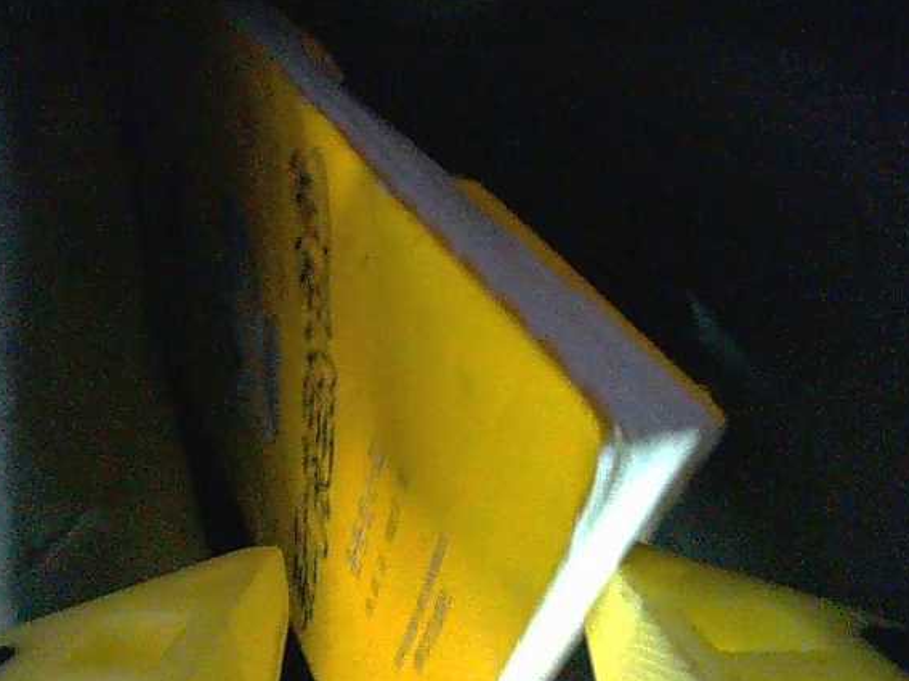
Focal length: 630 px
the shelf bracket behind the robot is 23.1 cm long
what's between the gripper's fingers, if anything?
a thick yellow book
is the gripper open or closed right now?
open, with a gap between the fingers
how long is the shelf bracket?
23.1 cm
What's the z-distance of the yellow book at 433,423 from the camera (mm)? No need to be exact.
82 mm
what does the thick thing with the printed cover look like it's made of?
paper, with a card cover
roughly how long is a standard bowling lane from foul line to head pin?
about 60 feet (18.3 m)
